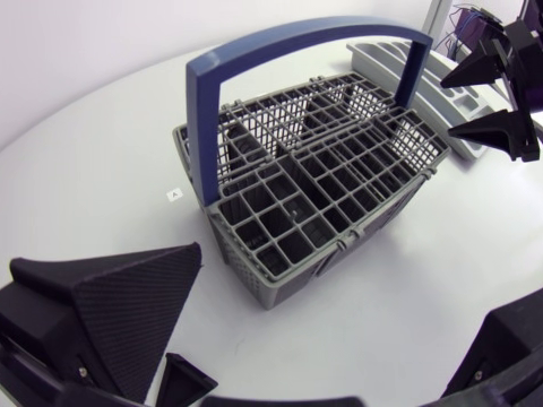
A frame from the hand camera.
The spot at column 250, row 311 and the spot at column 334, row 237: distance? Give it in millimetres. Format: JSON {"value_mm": 135}
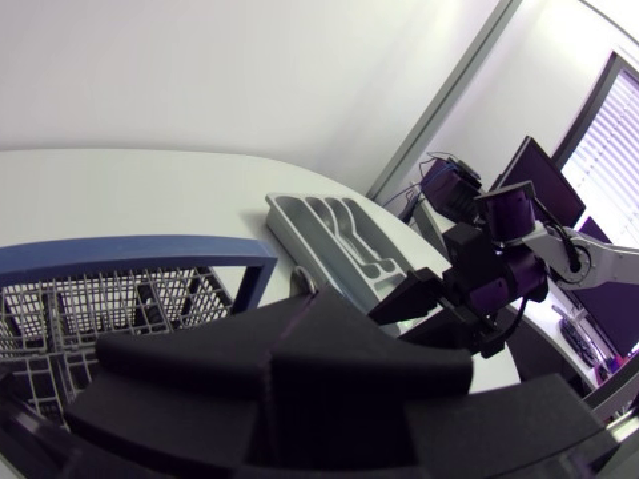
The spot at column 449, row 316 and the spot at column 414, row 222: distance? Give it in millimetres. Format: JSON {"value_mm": 1440}
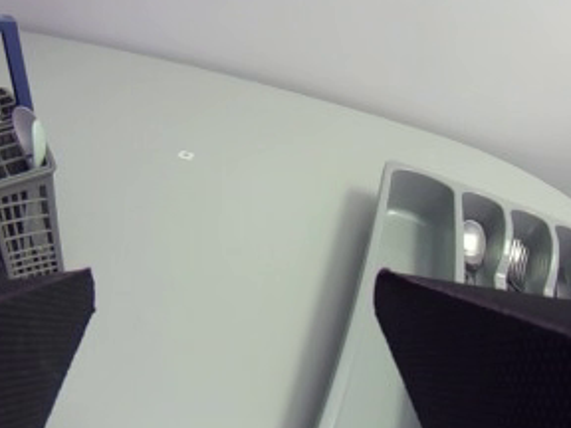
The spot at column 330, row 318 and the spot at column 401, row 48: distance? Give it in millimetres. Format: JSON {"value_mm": 475}
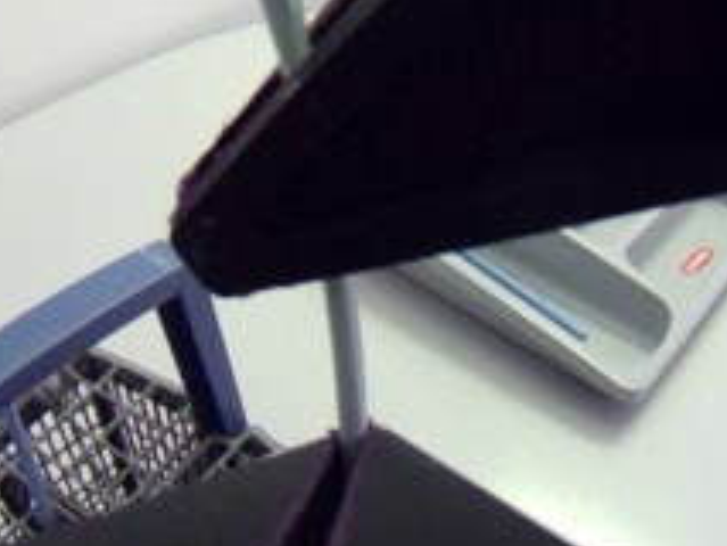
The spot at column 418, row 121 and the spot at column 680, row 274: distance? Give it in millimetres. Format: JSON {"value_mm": 514}
